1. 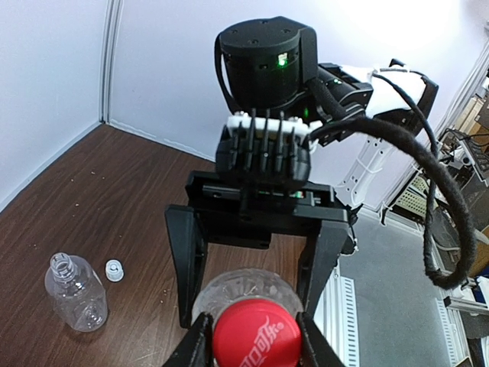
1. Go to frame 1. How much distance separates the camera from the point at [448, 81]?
0.530 meters.
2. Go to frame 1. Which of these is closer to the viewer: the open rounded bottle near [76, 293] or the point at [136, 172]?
The open rounded bottle near [76, 293].
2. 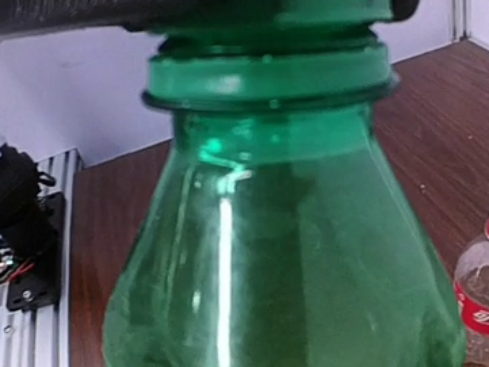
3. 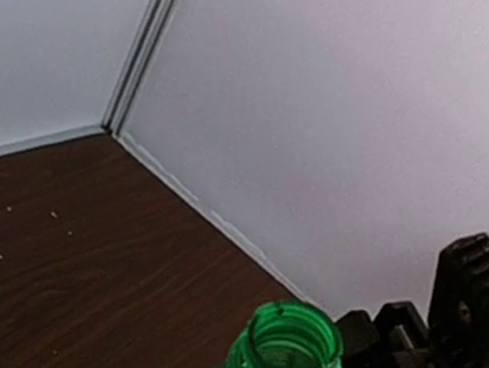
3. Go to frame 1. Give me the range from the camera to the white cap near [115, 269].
0.397 meters.
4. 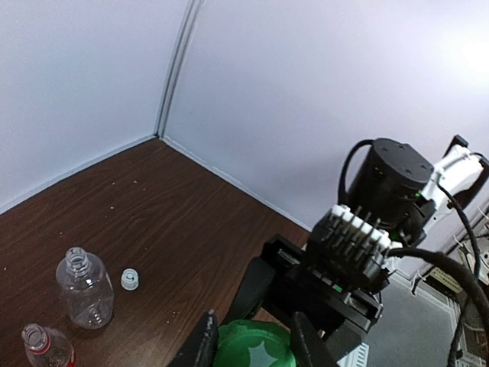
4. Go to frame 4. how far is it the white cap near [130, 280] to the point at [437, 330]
0.850 meters.
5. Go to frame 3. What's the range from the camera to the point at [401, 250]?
0.727 meters.
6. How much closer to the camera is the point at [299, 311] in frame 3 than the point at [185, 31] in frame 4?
0.523 meters.
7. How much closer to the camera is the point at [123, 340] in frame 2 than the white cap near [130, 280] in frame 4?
0.339 meters.
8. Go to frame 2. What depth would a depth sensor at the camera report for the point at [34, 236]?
0.512 meters.
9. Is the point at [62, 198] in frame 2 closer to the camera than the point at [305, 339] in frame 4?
No.
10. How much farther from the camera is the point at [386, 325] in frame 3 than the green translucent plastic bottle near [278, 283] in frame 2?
0.174 meters.
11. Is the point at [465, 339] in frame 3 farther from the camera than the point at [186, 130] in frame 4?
No.
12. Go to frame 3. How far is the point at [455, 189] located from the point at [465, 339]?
0.554 meters.
